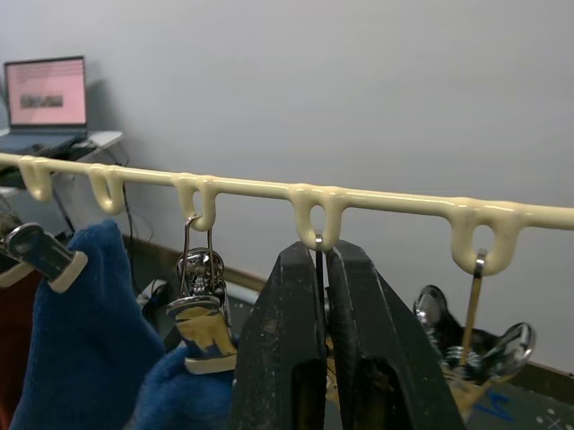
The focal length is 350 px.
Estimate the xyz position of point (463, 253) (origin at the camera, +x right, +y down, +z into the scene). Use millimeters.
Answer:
(47, 11, 95)

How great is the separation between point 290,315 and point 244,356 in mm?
11

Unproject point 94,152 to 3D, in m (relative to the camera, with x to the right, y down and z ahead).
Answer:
(-0.539, -0.171, 0.968)

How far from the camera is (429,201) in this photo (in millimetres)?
94

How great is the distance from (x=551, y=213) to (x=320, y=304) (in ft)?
0.21

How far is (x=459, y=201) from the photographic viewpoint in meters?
0.09

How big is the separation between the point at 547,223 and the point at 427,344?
53 millimetres

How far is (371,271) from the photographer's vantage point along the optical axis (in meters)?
0.08

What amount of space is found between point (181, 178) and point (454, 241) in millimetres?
88

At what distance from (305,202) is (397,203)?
0.085ft

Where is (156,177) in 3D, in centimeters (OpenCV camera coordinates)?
(-4.5, -1.2, 11.9)

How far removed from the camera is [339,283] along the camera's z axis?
79 mm

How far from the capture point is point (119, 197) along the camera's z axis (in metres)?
0.12

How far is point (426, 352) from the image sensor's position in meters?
0.06

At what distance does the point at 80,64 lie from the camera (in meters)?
1.04

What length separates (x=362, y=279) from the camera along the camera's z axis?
7.6cm

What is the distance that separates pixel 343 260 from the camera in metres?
0.08
